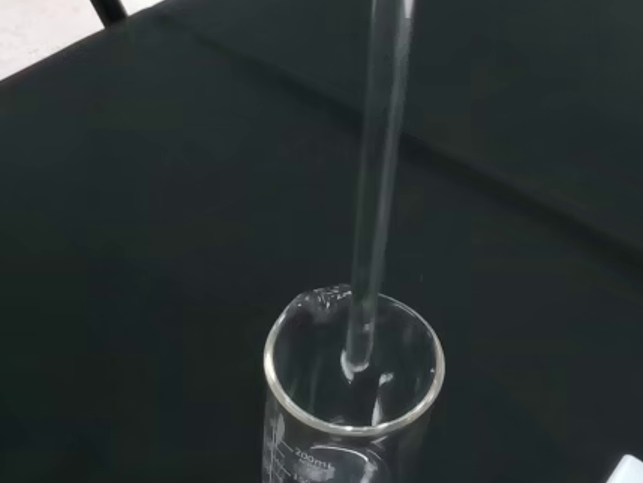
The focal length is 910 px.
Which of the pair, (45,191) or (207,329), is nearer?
(207,329)

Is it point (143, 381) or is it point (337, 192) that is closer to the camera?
point (143, 381)

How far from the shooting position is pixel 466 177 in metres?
0.576

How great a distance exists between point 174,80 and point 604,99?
1.004 feet

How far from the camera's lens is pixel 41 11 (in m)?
1.863

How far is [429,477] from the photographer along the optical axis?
1.373 feet

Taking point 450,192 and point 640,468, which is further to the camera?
point 450,192

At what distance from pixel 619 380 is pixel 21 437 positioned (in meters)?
0.291

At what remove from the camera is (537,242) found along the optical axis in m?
0.538

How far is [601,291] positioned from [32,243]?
315 mm

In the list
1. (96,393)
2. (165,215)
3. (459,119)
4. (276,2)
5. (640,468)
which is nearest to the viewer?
(640,468)

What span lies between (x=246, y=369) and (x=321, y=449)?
0.428 feet

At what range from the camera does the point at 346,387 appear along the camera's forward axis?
383mm

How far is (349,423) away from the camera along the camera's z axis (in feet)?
1.285

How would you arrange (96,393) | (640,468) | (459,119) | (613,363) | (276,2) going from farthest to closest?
(276,2)
(459,119)
(613,363)
(96,393)
(640,468)

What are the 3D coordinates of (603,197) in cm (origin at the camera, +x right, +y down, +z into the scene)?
(18.0, -2.8, 57.5)

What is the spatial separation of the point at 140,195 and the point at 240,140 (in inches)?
3.12

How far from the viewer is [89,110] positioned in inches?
23.25

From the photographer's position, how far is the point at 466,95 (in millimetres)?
644

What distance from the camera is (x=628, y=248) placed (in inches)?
21.34

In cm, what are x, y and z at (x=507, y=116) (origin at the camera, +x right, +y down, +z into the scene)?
(12.9, -8.7, 62.9)

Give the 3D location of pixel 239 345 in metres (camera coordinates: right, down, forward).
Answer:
(-0.041, 0.053, 0.464)

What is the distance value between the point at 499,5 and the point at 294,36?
18.2 cm
